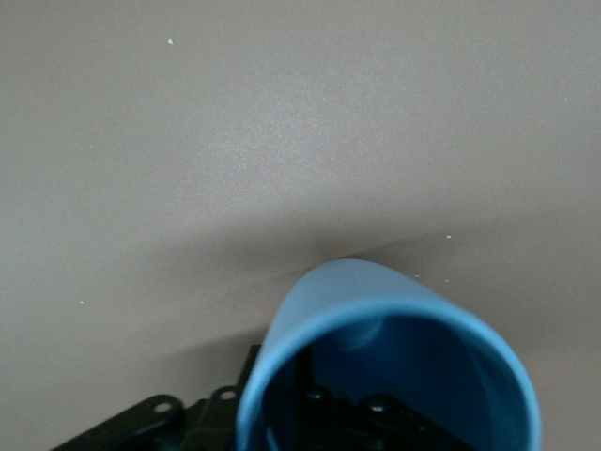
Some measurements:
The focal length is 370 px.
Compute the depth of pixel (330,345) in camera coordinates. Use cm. 20.8 centimeters.
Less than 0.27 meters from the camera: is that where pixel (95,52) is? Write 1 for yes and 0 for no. 1
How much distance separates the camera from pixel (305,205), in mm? 199 millimeters.
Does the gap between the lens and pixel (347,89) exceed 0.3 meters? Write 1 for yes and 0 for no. 0
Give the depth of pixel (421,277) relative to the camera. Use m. 0.203 meters.
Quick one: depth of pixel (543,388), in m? 0.209 meters.
